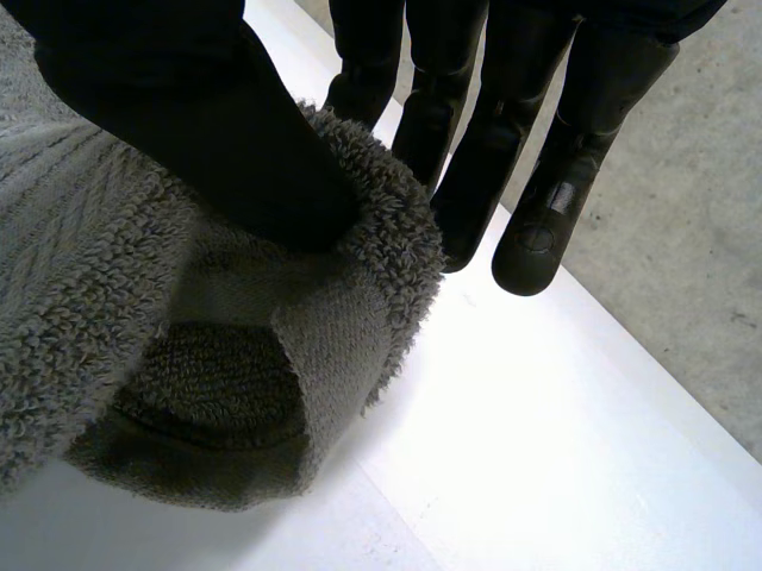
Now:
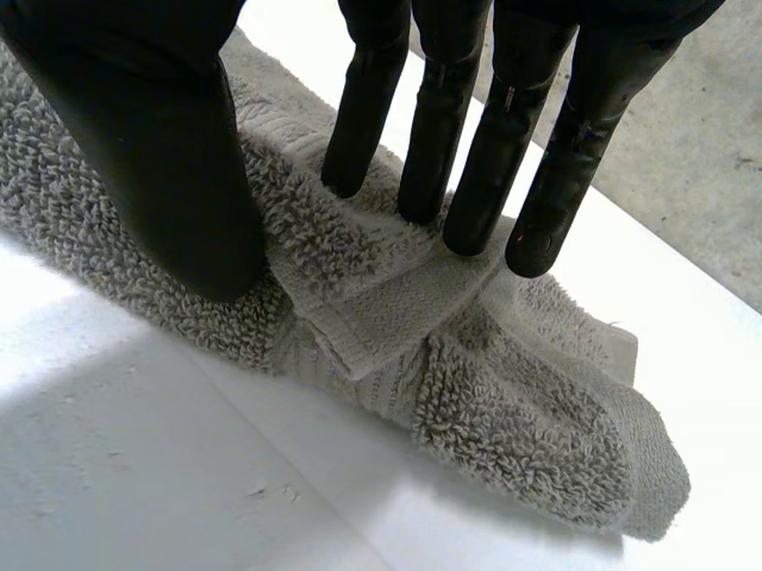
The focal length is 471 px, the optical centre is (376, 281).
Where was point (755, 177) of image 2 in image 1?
[746, 331]
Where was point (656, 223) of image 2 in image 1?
[660, 352]
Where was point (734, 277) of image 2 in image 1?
[721, 410]
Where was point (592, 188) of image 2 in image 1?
[607, 311]
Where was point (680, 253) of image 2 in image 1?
[677, 382]
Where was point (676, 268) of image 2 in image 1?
[675, 400]
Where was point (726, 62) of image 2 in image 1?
[731, 234]
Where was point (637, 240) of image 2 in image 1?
[644, 371]
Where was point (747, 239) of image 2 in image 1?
[735, 380]
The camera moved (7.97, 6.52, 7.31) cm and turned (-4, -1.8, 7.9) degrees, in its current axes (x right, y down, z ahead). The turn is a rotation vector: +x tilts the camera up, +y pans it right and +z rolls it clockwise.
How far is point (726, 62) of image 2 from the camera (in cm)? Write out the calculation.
Match in image 1: (731, 234)
Lens distortion: small
With the camera's turn undone = (731, 234) rotated by (4, 1.8, -7.9) degrees = (747, 148)
Shift in y = 148 − 62 = 86 px
Pixels from centre = 148 − 281 = -133 px
Depth = (focal length × move down − pixels from centre × move ahead) / shift = (471 × 6.52 − (-133) × 7.31) / 86 = (3070.92 − (-972.23)) / 86 = 4043.15 / 86 = 47.0 cm
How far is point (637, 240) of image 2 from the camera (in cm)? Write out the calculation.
Match in image 1: (644, 371)
Lens distortion: small
With the camera's turn undone = (644, 371) rotated by (4, 1.8, -7.9) degrees = (669, 300)
Shift in y = 300 − 240 = 60 px
Pixels from centre = 300 − 281 = 19 px
Depth = (focal length × move down − pixels from centre × move ahead) / shift = (471 × 6.52 − 19 × 7.31) / 60 = (3070.92 − 138.89) / 60 = 2932.03 / 60 = 48.9 cm
